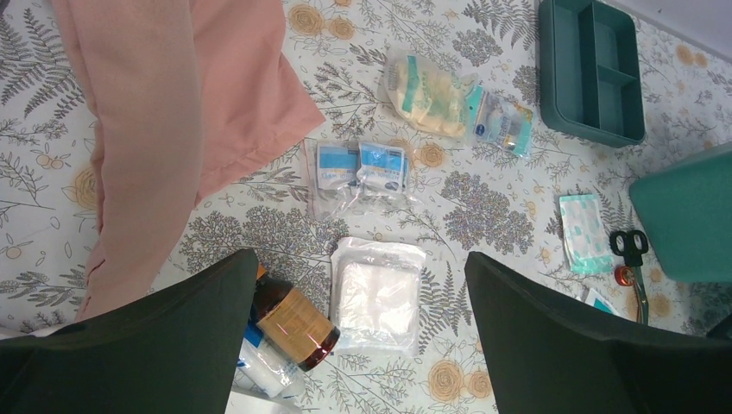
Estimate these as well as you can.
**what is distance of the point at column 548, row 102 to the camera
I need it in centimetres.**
46.8cm

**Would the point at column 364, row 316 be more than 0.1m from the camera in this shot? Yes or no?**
yes

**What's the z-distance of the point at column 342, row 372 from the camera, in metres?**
0.341m

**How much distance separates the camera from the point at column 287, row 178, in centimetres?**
36.3cm

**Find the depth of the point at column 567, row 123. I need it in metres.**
0.463m

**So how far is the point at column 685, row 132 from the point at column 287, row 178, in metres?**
0.621m

